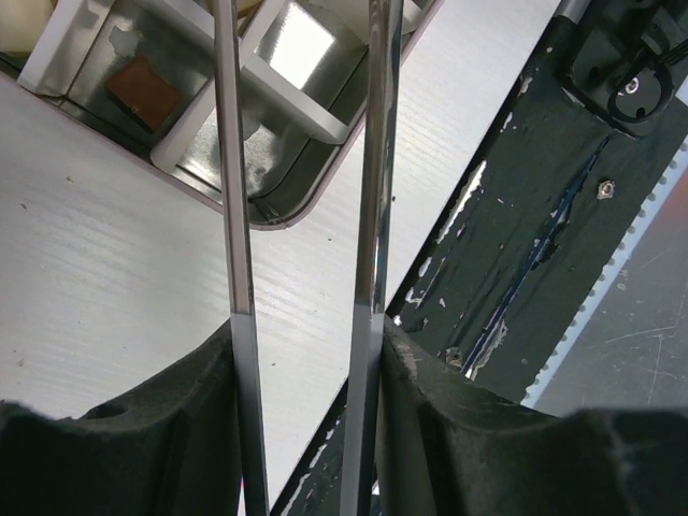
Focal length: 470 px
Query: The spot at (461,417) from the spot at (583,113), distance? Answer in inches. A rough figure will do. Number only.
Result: 9
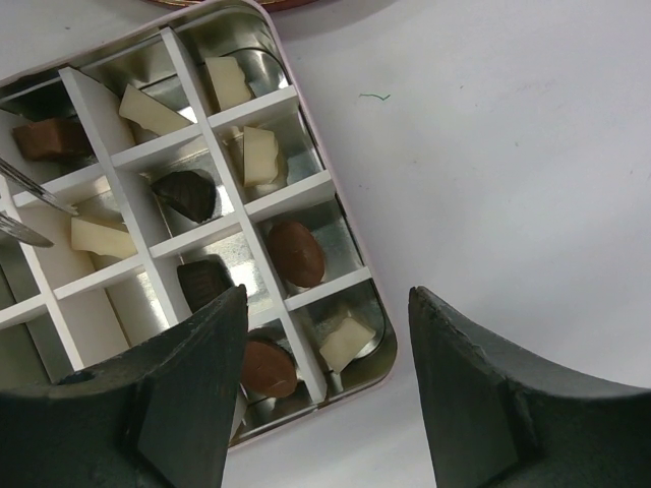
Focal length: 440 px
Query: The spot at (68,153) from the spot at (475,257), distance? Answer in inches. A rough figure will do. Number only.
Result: 8
